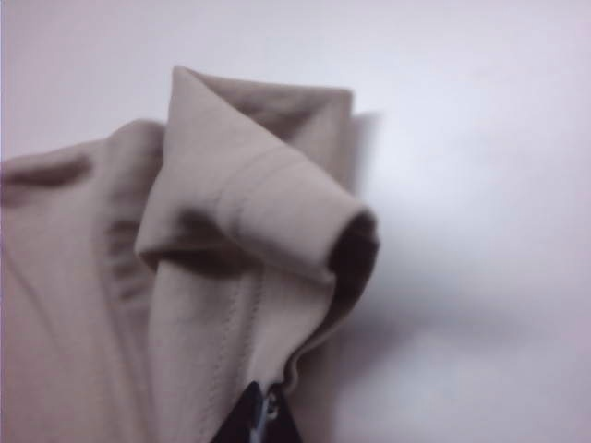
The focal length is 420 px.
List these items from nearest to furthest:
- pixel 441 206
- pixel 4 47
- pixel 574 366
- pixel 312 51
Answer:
pixel 574 366 → pixel 441 206 → pixel 312 51 → pixel 4 47

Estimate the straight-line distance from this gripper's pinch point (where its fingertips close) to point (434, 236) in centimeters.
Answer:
6.2

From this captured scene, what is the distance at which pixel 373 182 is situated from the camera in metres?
0.133

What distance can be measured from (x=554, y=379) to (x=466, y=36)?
0.097 m

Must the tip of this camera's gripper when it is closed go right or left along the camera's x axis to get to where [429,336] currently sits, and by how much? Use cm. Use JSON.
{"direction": "right", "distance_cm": 4.4}

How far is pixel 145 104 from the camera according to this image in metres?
0.201

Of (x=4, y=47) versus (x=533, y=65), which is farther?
(x=4, y=47)

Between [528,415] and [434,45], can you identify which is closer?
[528,415]

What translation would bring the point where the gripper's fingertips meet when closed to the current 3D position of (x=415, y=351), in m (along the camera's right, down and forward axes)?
(0.041, -0.001, 0.021)

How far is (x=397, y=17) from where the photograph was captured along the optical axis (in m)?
0.139

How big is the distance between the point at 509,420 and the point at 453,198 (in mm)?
58

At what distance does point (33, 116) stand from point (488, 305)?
0.277m

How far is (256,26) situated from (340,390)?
14.1 cm

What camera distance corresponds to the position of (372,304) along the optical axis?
12.6 centimetres

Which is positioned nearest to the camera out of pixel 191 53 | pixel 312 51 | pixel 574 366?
pixel 574 366

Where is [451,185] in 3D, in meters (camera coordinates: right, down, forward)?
(0.043, -0.010, 0.121)

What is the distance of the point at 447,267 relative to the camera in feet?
0.381

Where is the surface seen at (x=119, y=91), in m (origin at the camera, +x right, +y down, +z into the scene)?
(-0.092, -0.065, 0.214)

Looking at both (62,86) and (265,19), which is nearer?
(265,19)

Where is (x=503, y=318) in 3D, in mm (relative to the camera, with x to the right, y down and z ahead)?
(52, 25, 107)

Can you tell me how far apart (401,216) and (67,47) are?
23.3 centimetres

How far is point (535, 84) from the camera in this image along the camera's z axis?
0.114 meters

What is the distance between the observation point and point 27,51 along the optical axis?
28.1 cm

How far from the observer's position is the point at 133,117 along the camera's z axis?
20.5 centimetres

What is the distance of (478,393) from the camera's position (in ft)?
0.351

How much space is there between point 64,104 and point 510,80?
0.234 metres
